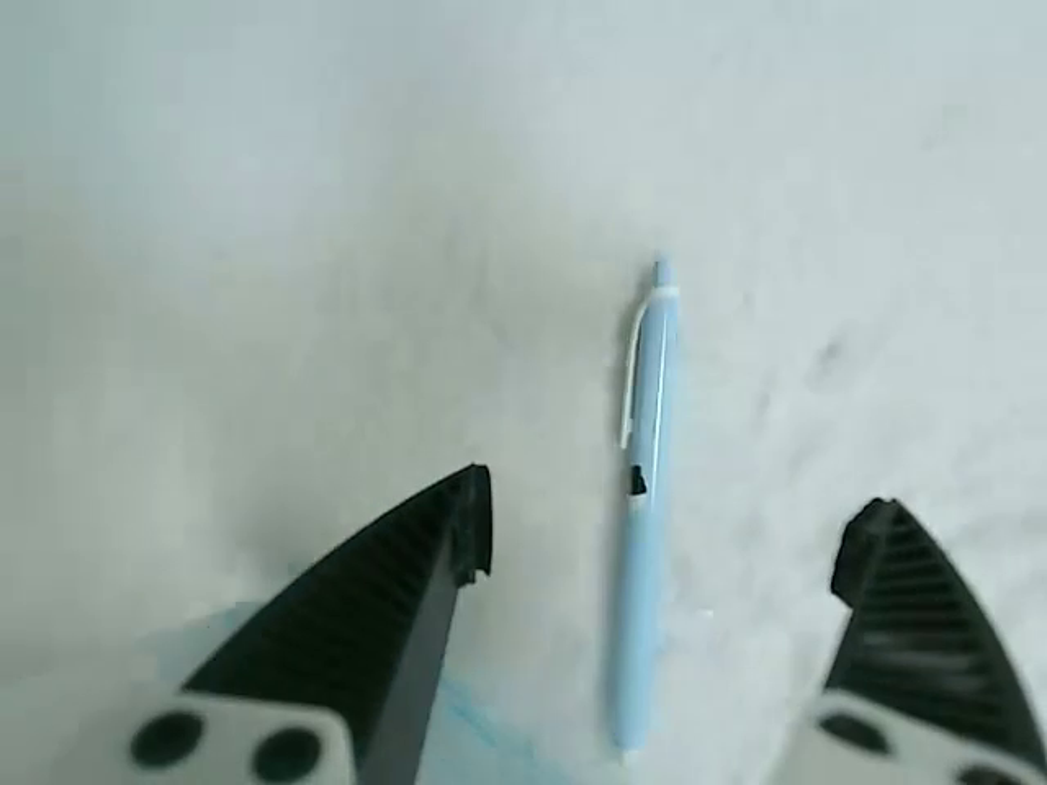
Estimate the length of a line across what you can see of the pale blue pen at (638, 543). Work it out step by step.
Physical size ≈ 15.9 cm
Edges: (624, 751), (658, 258)
Size in the image = √((658 - 624)² + (751 - 258)²) = 494 px
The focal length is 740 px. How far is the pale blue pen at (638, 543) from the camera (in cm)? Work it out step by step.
Depth = focal length · physical size / size in the image = 740 · 15.9 / 494 = 23.8 cm
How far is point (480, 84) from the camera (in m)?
0.290
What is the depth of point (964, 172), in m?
0.236
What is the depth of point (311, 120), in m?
0.309
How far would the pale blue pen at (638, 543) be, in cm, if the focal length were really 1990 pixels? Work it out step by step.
Depth = focal length · physical size / size in the image = 1990 · 15.9 / 494 = 64.1 cm
